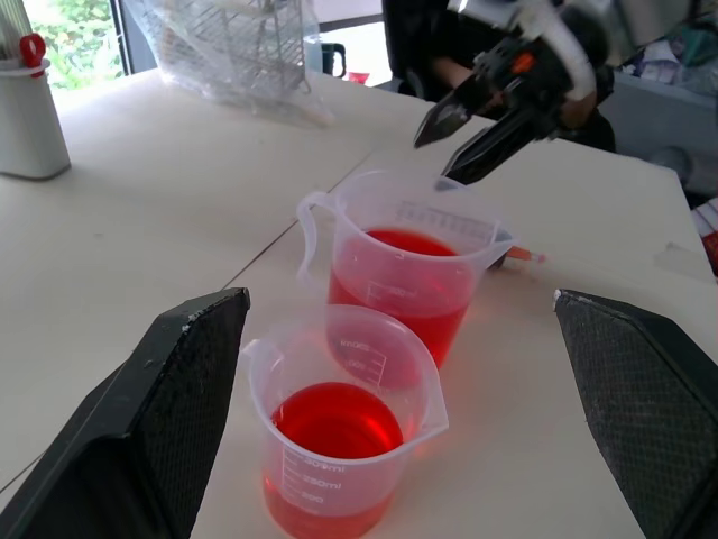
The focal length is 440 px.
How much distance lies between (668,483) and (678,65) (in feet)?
5.29

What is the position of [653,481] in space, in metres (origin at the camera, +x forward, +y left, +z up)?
(0.067, -0.045, -0.033)

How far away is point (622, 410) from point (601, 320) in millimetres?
17

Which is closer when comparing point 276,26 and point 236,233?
point 236,233

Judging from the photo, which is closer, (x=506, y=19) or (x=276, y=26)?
(x=506, y=19)

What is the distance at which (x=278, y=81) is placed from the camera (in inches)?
20.79

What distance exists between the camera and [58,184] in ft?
1.26

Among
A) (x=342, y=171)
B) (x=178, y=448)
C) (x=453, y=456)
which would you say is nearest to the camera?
(x=178, y=448)

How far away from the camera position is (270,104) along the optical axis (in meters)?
0.54

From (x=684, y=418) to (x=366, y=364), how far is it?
0.546ft

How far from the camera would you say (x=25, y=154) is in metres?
0.37

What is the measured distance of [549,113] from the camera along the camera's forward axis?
0.962 ft

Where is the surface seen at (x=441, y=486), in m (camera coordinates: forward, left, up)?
(0.237, -0.044, -0.117)

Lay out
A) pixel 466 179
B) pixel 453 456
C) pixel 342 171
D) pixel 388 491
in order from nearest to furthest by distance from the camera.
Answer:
pixel 388 491
pixel 453 456
pixel 466 179
pixel 342 171

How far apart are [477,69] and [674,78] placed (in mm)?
1342

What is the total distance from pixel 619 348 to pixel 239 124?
535 mm

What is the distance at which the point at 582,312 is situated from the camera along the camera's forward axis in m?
0.09

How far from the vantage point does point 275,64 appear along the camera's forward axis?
51.6cm

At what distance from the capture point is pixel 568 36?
10.70 inches

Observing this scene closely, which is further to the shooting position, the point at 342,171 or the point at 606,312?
the point at 342,171

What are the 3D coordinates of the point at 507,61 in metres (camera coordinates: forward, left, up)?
(0.289, -0.098, 0.137)

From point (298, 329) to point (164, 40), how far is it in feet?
1.58

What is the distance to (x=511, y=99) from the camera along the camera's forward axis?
294 millimetres
